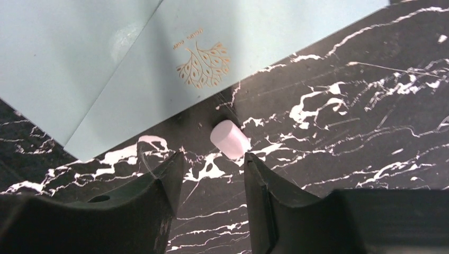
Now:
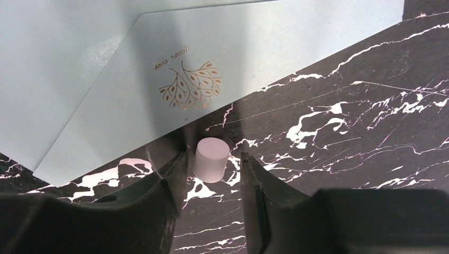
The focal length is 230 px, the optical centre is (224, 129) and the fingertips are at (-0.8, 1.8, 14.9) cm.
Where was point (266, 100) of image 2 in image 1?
[270, 80]
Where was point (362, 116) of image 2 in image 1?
[359, 96]
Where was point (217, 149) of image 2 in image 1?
[226, 129]
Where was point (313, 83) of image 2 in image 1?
[312, 64]
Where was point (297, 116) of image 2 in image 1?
[298, 96]
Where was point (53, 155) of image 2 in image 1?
[81, 131]
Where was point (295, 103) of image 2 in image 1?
[296, 83]
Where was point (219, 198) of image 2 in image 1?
[229, 178]
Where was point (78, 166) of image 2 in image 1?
[102, 142]
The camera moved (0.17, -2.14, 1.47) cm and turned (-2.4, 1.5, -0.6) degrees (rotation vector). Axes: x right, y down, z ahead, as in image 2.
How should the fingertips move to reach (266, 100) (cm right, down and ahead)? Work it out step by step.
In image 1: (270, 80)
Lens distortion: small
Corrected for the turn = (270, 80) rotated by (2.4, -1.5, 0.6) degrees = (265, 71)
Shift in y = 71 − 100 = -29 px
Pixels from centre = 71 − 129 = -58 px
Depth = (focal length × move down − pixels from centre × move ahead) / shift = (230 × (-2.14) − (-58) × 1.47) / (-29) = (-492.2 − (-85.26)) / (-29) = -406.94 / (-29) = 14.0 cm
Right of the camera = (x − centre x) × depth / focal length = (266 − 224) × 14.0 / 230 = 2.6 cm
Down from the camera = (y − centre y) × depth / focal length = (100 − 129) × 14.0 / 230 = -1.8 cm
Offset = (right, down, depth) − fingertips = (2.6, -1.8, 14.0) − (-0.8, 1.8, 14.9) = (3.4, -3.6, -0.9) cm
Is that point where the fingertips would close? no
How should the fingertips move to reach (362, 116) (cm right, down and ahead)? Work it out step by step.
In image 1: (359, 96)
Lens distortion: small
Corrected for the turn = (359, 96) rotated by (2.4, -1.5, 0.6) degrees = (352, 88)
Shift in y = 88 − 116 = -28 px
Pixels from centre = 88 − 129 = -41 px
Depth = (focal length × move down − pixels from centre × move ahead) / shift = (230 × (-2.14) − (-41) × 1.47) / (-28) = (-492.2 − (-60.27)) / (-28) = -431.93 / (-28) = 15.4 cm
Right of the camera = (x − centre x) × depth / focal length = (362 − 224) × 15.4 / 230 = 9.2 cm
Down from the camera = (y − centre y) × depth / focal length = (116 − 129) × 15.4 / 230 = -0.9 cm
Offset = (right, down, depth) − fingertips = (9.2, -0.9, 15.4) − (-0.8, 1.8, 14.9) = (10.0, -2.7, 0.5) cm
Is that point where the fingertips would close? no
